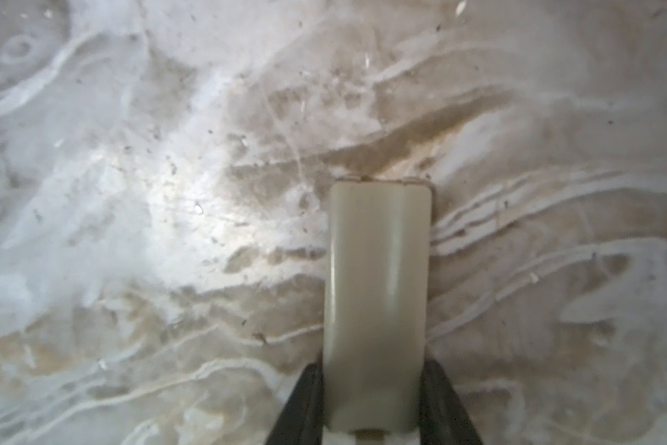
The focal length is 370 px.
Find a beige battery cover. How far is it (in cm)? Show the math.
Location: (378, 213)
Opposite edges: (370, 428), (381, 182)
Size in pixels = √((381 − 370)² + (428 − 182)²) = 246 px
Physical size ≈ 5.5 cm
Distance = focal length × physical size / size in pixels = 370 × 5.5 / 246 = 8.3 cm
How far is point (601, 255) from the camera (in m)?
0.090
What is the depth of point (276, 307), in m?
0.093
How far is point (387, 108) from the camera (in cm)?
8.4
